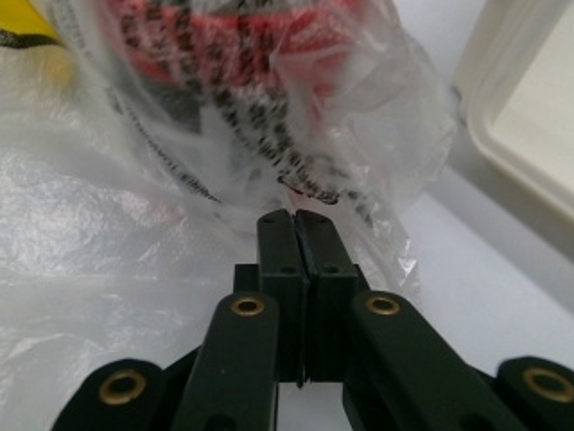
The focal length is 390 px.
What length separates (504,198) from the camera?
14.9cm

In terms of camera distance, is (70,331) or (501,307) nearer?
(70,331)

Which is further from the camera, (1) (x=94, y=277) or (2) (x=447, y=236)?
(2) (x=447, y=236)

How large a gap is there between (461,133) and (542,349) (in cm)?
8.5

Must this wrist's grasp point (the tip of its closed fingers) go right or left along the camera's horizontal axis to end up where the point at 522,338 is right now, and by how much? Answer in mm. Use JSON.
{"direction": "right", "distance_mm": 70}

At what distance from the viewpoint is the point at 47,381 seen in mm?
98

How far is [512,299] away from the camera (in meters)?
0.128

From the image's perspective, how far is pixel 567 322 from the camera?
0.414 feet

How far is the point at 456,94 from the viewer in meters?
0.178

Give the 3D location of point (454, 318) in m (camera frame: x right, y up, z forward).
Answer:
(0.051, -0.031, 0.122)

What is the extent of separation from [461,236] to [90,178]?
0.411ft

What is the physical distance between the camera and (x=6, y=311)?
10.6 centimetres

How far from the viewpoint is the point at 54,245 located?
103 millimetres

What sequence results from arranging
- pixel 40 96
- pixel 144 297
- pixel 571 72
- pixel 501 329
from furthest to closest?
pixel 571 72
pixel 40 96
pixel 501 329
pixel 144 297

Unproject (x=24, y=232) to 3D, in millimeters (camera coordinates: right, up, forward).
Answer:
(-75, -5, 106)

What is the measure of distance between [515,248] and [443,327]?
42 mm

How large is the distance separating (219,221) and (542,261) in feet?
0.356

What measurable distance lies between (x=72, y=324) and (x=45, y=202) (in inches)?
1.48

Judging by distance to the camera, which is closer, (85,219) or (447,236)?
(85,219)

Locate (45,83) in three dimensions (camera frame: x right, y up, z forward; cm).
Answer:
(-9.5, 5.2, 14.6)

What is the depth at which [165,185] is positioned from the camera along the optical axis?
0.116 metres

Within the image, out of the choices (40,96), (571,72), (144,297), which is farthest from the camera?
(571,72)

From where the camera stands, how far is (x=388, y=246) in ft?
0.376

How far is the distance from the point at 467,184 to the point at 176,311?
4.50 inches

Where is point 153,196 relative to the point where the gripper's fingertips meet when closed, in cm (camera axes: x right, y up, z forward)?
(-4.2, 1.2, 0.5)

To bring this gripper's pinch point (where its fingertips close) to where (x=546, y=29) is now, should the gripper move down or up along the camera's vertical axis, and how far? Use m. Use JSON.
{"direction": "up", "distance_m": 0.060}

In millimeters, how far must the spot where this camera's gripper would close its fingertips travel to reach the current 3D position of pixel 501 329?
70
